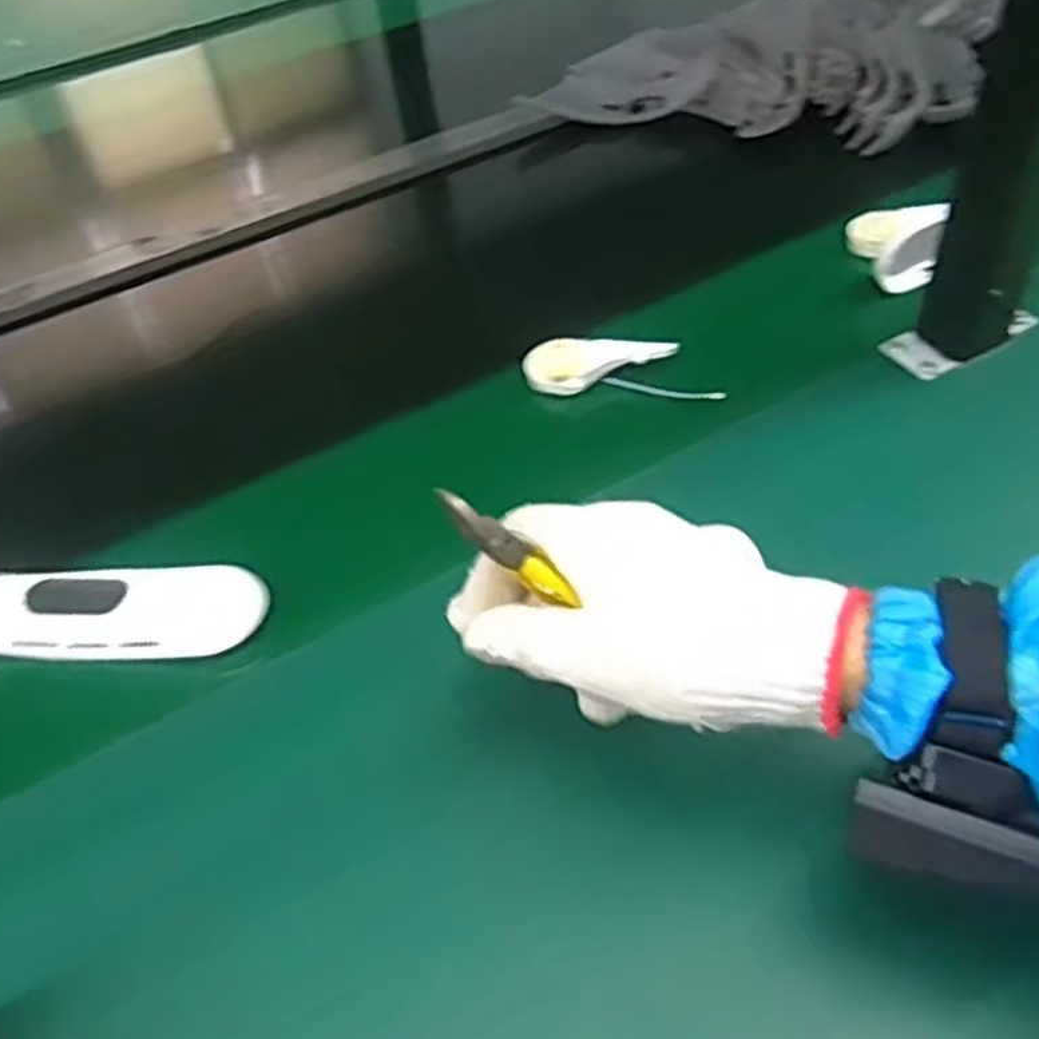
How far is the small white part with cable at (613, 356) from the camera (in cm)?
60.3
